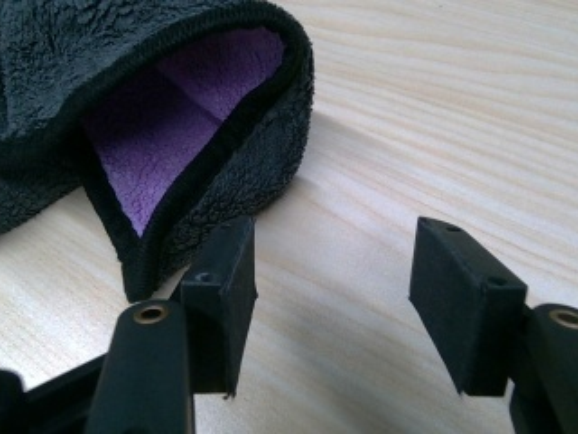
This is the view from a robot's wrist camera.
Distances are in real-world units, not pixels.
Going straight from the point at 340,386 to the point at 284,165 covers 3 inches.
Measured from the camera, the point at 535,82 is 7 inches away.
Looking through the camera, the point at 530,89 is about 7 inches away.
Looking at the point at 212,378 and the point at 284,165, what sits nearer the lens is the point at 212,378.
In the depth comparison of the point at 544,317 and the point at 107,125, the closer one is the point at 544,317.
The z-distance from the camera to the point at 340,386 is 5 inches.
The actual distance between the point at 212,378 and the point at 530,89 is close to 7 inches.
Straight-line distance, the point at 107,125 to the point at 544,317: 6 inches.
